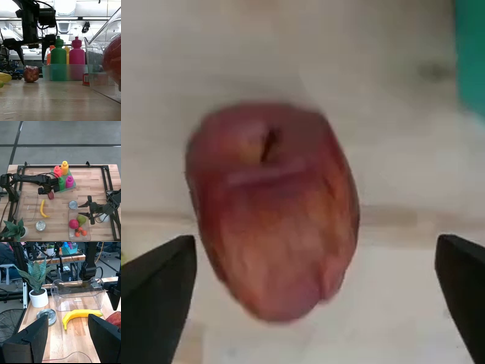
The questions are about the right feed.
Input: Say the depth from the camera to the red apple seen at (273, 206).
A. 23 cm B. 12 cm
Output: B. 12 cm
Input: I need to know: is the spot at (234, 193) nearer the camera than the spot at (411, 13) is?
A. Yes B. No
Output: A. Yes
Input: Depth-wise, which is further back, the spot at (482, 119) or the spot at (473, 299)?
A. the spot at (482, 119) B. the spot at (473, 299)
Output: A. the spot at (482, 119)
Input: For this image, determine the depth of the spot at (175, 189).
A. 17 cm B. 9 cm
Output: A. 17 cm
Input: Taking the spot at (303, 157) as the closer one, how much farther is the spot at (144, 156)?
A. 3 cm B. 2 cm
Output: A. 3 cm
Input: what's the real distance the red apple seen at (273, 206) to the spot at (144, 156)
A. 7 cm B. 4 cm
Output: A. 7 cm
